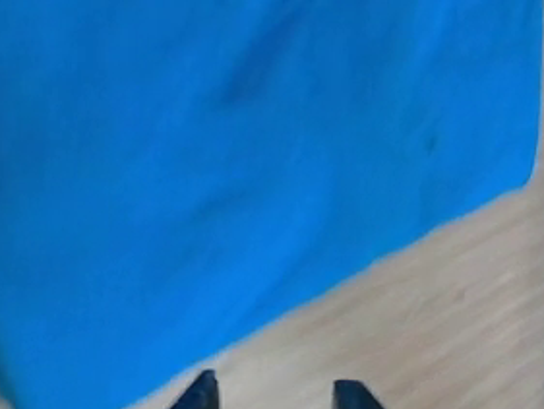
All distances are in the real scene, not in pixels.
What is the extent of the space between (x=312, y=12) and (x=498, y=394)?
304mm

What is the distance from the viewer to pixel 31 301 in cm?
18.8

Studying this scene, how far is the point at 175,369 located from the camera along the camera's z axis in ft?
0.76

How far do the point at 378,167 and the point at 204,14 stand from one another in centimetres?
8.6

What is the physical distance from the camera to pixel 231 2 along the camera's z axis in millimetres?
205

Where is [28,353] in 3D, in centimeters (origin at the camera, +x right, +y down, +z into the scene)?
(-6.2, 3.8, 19.1)

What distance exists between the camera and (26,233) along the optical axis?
183 mm

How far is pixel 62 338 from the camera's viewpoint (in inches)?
7.72

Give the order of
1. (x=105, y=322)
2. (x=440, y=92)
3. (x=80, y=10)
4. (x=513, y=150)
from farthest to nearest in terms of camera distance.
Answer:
(x=513, y=150) > (x=440, y=92) > (x=105, y=322) > (x=80, y=10)

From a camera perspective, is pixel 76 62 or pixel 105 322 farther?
pixel 105 322

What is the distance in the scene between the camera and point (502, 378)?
43.8 cm

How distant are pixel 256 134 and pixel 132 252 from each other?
49 mm

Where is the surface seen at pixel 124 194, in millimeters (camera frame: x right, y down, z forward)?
(-38, -2, 198)

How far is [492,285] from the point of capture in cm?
39.0

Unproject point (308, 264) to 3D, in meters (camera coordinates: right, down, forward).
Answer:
(0.012, 0.020, 0.250)

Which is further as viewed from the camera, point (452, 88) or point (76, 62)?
point (452, 88)

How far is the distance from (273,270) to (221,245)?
2.5cm

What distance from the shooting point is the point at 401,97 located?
25.3cm

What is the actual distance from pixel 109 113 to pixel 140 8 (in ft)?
0.09

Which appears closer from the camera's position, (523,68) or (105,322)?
(105,322)

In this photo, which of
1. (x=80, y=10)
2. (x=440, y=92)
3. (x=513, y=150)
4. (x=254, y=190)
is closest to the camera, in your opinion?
(x=80, y=10)

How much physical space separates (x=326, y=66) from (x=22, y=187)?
9.7 centimetres

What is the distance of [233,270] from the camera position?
0.748ft
